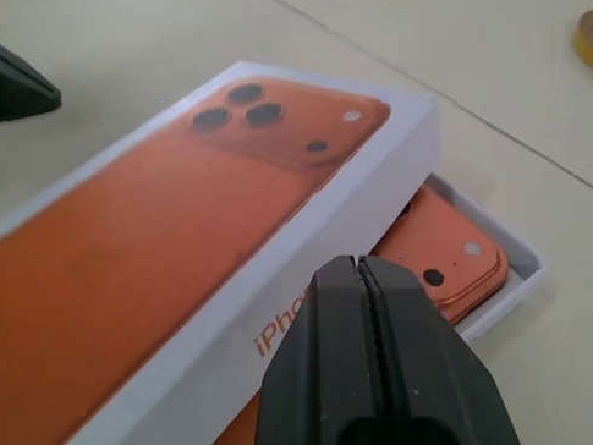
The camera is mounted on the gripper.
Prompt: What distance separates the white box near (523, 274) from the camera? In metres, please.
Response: Estimated at 0.181 metres.

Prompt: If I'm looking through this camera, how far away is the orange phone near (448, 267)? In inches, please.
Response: Roughly 6.7 inches.

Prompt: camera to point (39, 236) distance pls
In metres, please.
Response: The camera is 0.150 metres from point (39, 236).

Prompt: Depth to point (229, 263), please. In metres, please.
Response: The camera is 0.127 metres from point (229, 263).

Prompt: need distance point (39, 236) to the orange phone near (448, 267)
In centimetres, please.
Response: The distance is about 13.5 centimetres.

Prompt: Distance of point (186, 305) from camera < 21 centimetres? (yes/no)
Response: yes

